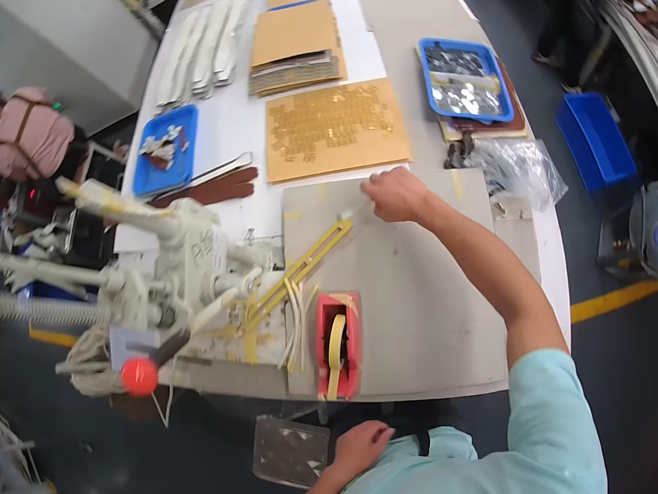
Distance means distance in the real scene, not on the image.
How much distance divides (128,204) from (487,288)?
1.516ft

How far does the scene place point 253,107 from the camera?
791 millimetres

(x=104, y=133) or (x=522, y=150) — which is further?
(x=104, y=133)

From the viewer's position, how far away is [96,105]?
49.93 inches

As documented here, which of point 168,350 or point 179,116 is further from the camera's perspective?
point 179,116

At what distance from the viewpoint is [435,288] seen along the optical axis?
0.569 meters

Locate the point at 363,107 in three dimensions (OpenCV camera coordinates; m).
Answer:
(0.093, -0.359, 0.738)

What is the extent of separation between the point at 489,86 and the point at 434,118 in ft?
0.605

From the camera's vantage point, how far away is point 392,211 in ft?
1.683

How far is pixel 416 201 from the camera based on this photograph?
0.480 metres

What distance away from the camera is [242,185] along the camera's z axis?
74.6 cm

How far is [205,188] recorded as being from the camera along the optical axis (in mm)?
773

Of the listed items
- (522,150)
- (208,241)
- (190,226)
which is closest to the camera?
(190,226)

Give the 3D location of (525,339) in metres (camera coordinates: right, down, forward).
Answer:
(0.222, 0.103, 0.284)

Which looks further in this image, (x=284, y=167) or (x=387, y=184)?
(x=284, y=167)

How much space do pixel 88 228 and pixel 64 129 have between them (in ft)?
2.507

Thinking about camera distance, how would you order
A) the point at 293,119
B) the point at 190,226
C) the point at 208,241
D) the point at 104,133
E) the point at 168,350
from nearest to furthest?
the point at 168,350 < the point at 190,226 < the point at 208,241 < the point at 293,119 < the point at 104,133

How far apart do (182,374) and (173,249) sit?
46.4 centimetres

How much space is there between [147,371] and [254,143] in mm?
671

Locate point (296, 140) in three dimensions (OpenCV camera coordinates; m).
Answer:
(-0.079, -0.266, 0.740)

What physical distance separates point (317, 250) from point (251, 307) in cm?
18.4

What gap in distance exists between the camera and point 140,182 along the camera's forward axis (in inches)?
30.80

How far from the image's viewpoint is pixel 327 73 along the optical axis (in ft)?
2.451
